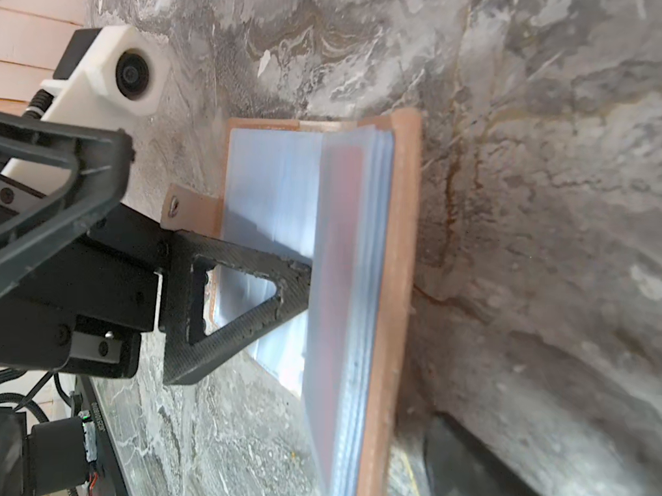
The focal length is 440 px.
[request] From the camera's point of view, is pixel column 497, row 487 or pixel column 109, row 355 farther away?
1: pixel column 497, row 487
2: pixel column 109, row 355
[reply] 2: pixel column 109, row 355
[request] Which is at less depth: pixel column 94, row 148 or pixel column 464, row 209?
1: pixel column 94, row 148
2: pixel column 464, row 209
[reply] 1: pixel column 94, row 148
[request] Work out how far pixel column 19, row 456 is from the camera's viewpoint.
1: 8.3 cm
2: 3.8 cm
3: 18.2 cm
[reply] 1: 8.3 cm
[request] What's the range from the camera to pixel column 293, row 212?
1: 17.7 cm
2: 40.5 cm
3: 11.7 cm
4: 26.8 cm
[reply] 1: 17.7 cm
[request] If I'm looking through this camera, how far away is pixel column 606, row 72?
1: 10.8 cm
2: 6.5 cm
3: 17.9 cm
[reply] 1: 10.8 cm
